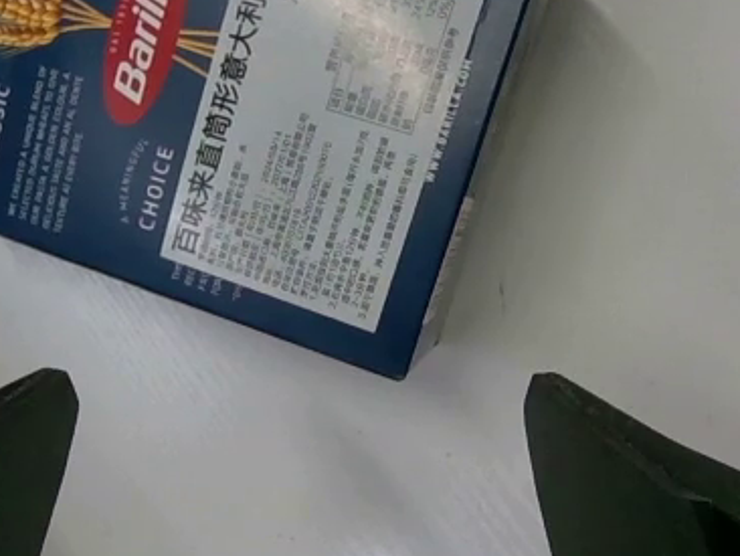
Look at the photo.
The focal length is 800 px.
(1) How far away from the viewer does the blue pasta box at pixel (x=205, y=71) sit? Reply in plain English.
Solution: The camera is 21.5 centimeters from the blue pasta box at pixel (x=205, y=71).
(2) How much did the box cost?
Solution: I can't tell what the box cost from the photo.
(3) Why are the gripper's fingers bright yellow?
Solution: They're black, not yellow.
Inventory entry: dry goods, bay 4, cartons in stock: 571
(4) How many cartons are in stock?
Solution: There are 571 cartons in stock.
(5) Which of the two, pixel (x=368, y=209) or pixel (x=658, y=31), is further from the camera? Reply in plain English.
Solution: Pixel (x=658, y=31) is further away.
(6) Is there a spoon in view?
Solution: No, there is no spoon in view.
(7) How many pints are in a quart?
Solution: Two pints.
